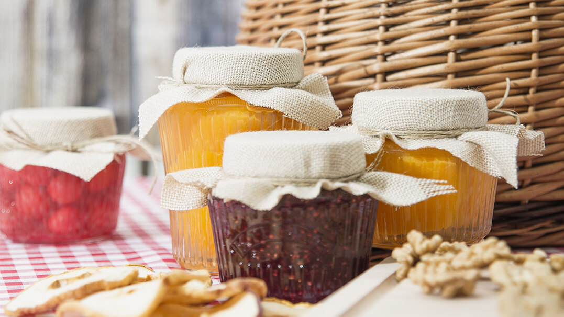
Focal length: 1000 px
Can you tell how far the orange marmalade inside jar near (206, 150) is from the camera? Around 62.8cm.
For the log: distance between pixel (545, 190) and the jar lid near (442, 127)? roughly 13.4cm
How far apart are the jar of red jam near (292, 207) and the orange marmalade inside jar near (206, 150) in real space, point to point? That's roughly 10.4cm.
